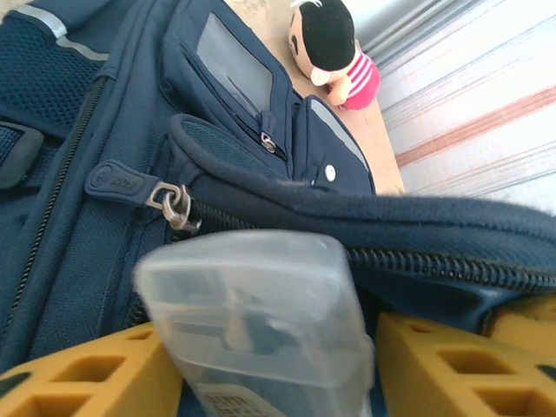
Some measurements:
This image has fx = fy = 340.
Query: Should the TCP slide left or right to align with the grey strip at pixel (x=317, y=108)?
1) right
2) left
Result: 1
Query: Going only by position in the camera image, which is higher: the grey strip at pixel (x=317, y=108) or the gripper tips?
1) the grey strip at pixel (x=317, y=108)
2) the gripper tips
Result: 1
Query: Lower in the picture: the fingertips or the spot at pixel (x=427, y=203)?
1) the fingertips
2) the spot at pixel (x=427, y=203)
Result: 1
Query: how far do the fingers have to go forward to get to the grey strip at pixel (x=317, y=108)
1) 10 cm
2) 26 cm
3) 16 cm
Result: 2
